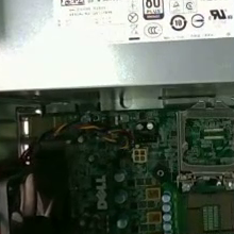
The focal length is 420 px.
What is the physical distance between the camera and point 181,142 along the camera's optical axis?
12.52 inches

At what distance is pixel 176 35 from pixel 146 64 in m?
0.018

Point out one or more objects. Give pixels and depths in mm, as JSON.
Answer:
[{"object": "green motherboard", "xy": [112, 195], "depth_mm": 331}, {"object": "metal-framed square socket", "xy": [210, 134], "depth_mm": 317}]

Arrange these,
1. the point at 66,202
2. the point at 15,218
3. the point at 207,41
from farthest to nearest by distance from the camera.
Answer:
the point at 66,202 → the point at 15,218 → the point at 207,41

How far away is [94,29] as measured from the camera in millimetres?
187

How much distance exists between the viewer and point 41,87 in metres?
0.191

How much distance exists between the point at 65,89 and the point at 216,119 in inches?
6.16

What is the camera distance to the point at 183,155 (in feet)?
1.045

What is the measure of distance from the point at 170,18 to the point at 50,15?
0.051 m

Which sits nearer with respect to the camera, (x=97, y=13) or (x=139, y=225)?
(x=97, y=13)

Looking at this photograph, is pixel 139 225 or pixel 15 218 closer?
pixel 15 218

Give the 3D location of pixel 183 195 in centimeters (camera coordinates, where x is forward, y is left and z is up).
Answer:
(31.9, -5.1, -6.0)

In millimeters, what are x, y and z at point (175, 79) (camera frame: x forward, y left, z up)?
(181, -25, 16)

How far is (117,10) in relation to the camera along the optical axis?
0.185 meters

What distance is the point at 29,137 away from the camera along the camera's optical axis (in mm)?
310

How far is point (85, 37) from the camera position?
187mm

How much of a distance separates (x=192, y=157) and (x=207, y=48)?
0.154 meters

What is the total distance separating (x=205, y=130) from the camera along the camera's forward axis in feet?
1.041
